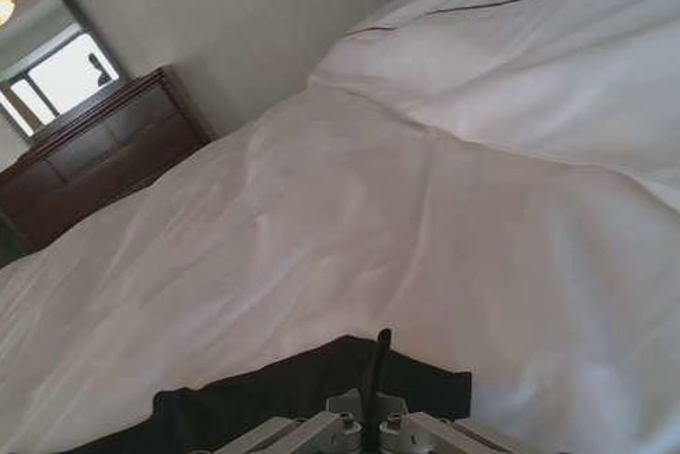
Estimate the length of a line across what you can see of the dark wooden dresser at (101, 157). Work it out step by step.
Physical size ≈ 114.2 cm
Edge pixels: (6, 223), (186, 100)
Size in pixels = √((186 - 6)² + (223 - 100)²) = 218 px
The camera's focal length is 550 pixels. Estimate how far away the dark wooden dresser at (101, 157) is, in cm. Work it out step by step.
Depth = focal length · physical size / size in pixels = 550 · 114.2 / 218 = 288.1 cm
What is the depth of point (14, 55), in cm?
291.9
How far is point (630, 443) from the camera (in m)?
0.21
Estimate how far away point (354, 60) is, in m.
1.07
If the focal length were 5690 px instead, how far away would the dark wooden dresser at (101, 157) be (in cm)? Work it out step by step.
Depth = focal length · physical size / size in pixels = 5690 · 114.2 / 218 = 2980.7 cm
